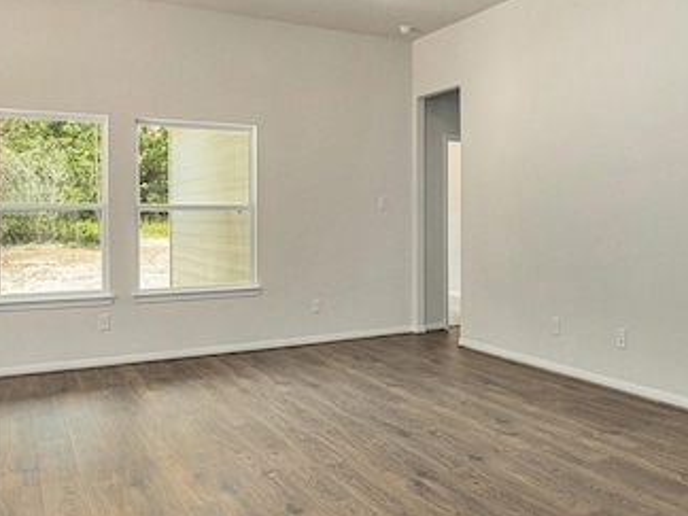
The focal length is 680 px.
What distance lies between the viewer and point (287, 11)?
5654mm

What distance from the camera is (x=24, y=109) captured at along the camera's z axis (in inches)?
202

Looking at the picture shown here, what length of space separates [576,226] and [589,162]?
18.4 inches

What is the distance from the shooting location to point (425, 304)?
679 cm

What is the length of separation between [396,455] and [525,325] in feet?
7.49

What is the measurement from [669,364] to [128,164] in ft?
13.8

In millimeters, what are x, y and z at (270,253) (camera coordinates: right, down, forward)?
(-631, -50, 6063)

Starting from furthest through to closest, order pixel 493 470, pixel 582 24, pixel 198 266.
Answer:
pixel 198 266 → pixel 582 24 → pixel 493 470

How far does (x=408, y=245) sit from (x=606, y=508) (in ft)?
13.7

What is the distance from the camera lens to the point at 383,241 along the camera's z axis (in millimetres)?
6592

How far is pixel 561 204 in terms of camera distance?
16.1 feet

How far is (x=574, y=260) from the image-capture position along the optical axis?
4.81m

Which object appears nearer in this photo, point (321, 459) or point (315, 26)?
point (321, 459)

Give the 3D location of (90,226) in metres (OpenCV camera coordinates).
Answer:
(-1.97, -0.26, 5.44)

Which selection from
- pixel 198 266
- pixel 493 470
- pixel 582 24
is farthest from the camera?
pixel 198 266

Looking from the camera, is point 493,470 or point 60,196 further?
point 60,196

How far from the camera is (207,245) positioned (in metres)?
5.91

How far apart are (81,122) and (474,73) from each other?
3243 millimetres

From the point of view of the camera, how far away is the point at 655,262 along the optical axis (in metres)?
4.19

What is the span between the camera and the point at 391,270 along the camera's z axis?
21.8 ft

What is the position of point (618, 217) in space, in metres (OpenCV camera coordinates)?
(1.85, -0.27, 4.43)

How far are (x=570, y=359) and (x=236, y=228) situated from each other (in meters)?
2.99
